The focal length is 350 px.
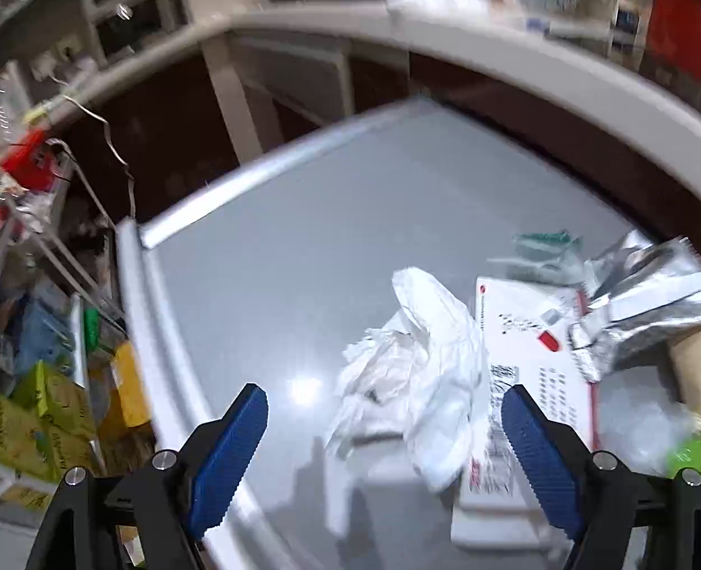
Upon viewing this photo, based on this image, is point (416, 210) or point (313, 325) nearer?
point (313, 325)

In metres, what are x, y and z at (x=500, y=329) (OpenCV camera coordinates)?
(0.079, 0.023, 0.169)

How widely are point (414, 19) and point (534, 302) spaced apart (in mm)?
321

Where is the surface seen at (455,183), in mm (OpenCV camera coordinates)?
(89, -88, 279)

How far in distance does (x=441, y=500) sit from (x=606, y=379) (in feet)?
0.40

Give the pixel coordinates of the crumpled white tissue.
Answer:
[426, 363]

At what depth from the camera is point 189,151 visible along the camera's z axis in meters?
1.08

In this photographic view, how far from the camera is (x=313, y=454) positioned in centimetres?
16.6

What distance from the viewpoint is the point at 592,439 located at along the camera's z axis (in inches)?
4.89

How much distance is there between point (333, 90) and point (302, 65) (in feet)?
0.38

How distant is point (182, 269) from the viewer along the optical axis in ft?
0.86

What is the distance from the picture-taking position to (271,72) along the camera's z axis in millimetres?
713

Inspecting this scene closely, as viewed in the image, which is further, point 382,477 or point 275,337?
point 275,337

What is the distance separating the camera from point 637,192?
0.20 meters

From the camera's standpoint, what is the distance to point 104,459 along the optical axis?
42.7 cm

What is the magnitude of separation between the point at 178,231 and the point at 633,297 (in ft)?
1.16

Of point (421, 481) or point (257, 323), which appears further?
point (257, 323)

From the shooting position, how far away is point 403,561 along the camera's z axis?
0.12 m
